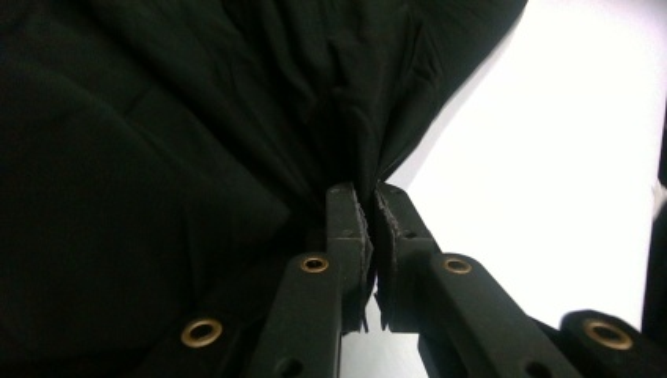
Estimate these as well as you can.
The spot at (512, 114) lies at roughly 7.2 inches from the camera.
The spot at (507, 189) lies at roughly 6.3 inches from the camera.
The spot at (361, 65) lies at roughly 5.5 inches from the camera.
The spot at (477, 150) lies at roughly 6.5 inches from the camera.
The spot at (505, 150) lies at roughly 6.7 inches from the camera.
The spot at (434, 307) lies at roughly 2.5 inches from the camera.
